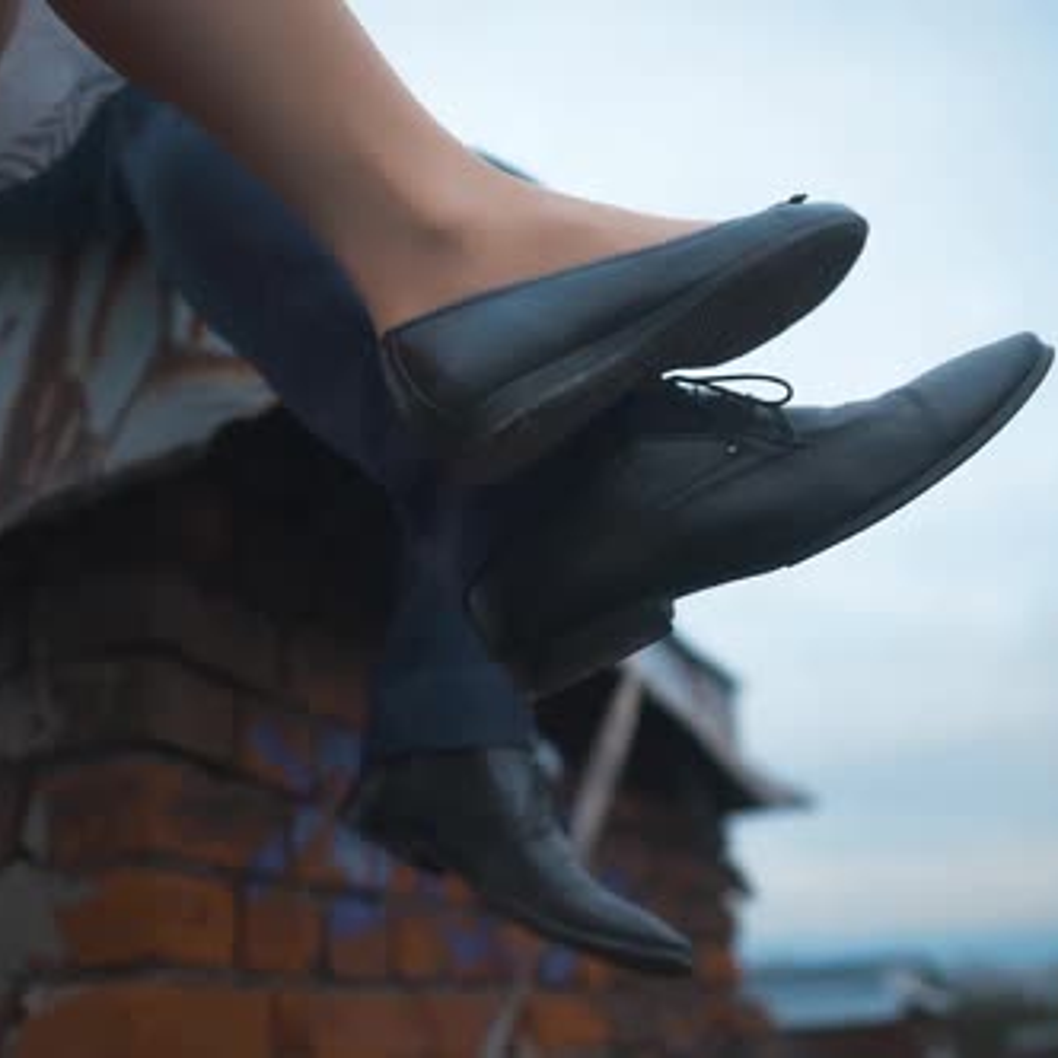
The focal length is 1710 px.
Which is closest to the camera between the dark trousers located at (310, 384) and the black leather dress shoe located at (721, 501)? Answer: The black leather dress shoe
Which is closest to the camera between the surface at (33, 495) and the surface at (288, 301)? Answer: The surface at (288, 301)
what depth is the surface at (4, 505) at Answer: About 105.7 cm
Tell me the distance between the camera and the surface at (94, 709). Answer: About 112.8 cm
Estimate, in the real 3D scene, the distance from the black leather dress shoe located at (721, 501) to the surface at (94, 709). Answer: About 52.9 cm
